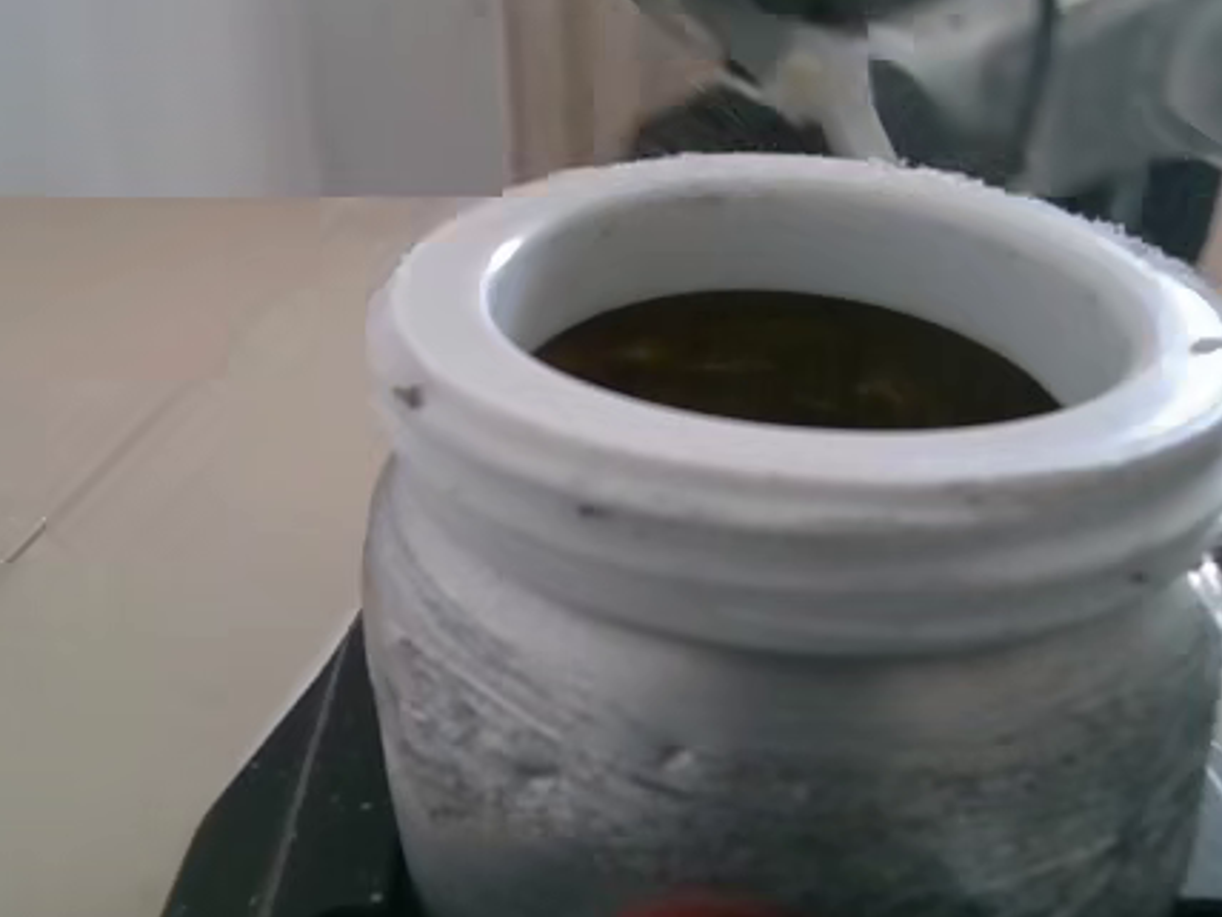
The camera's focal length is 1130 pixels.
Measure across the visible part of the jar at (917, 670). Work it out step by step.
Actual span ≈ 4.5 cm
Opposite edges: (369, 656), (1217, 679)
Span in the image = √((1217 - 369)² + (679 - 656)²) = 848 px
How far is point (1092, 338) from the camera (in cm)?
6.0
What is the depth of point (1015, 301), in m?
0.06
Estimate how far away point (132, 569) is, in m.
0.36
